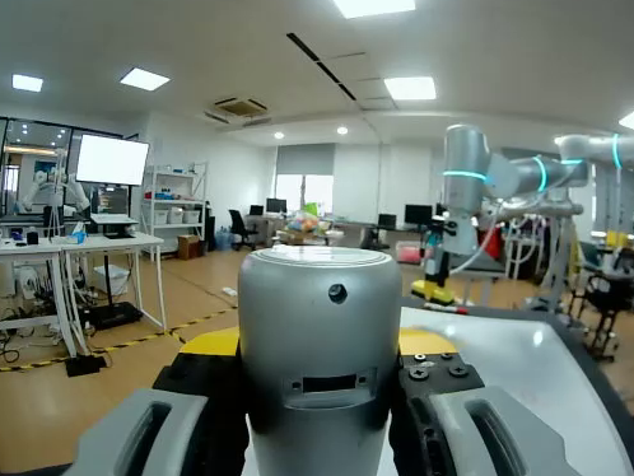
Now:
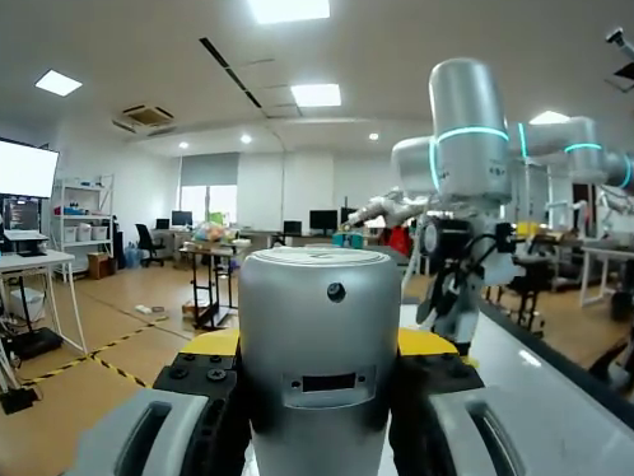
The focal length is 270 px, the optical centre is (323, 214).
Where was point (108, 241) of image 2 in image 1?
[200, 224]
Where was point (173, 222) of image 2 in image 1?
[267, 209]
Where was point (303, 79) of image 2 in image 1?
[396, 72]
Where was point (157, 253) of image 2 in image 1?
[249, 238]
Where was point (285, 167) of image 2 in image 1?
[382, 159]
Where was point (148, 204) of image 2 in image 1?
[242, 190]
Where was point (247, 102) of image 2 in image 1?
[341, 94]
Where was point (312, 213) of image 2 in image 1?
[407, 207]
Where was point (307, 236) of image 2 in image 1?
[401, 230]
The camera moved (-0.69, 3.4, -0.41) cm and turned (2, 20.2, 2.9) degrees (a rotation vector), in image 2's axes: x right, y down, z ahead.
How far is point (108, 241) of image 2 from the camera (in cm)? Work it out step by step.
In image 1: (200, 224)
Lens distortion: too large to triangulate
Depth by eye ≈ 354.3 cm
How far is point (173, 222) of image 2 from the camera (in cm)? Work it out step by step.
In image 1: (267, 209)
Lens distortion: too large to triangulate
Depth by eye ≈ 502.7 cm
